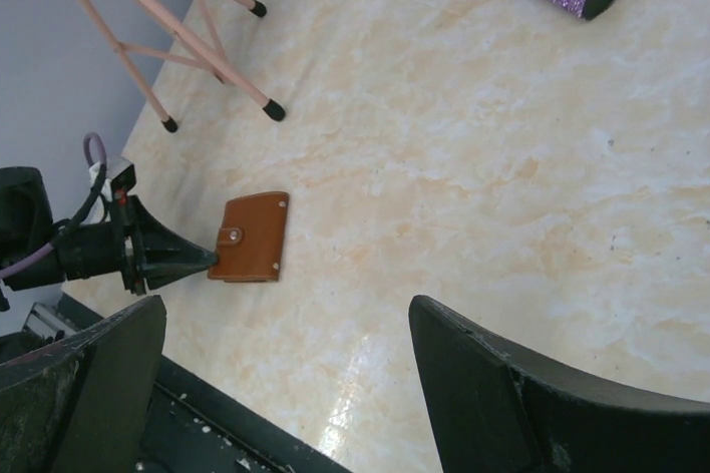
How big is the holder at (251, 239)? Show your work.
Physical size: about 10.4 cm
Opposite edges: (242, 282), (254, 194)
Apparent size = sqrt((254 - 242)^2 + (282 - 194)^2) = 89 px
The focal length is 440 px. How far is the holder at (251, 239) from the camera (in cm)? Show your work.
Distance from the camera = focal length * physical size / apparent size = 440 * 10.4 / 89 = 51.4 cm
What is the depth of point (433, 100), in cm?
42.8
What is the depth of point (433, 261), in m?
0.370
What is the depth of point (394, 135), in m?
0.441
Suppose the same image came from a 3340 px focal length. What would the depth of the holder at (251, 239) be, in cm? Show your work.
Distance from the camera = focal length * physical size / apparent size = 3340 * 10.4 / 89 = 390.3 cm
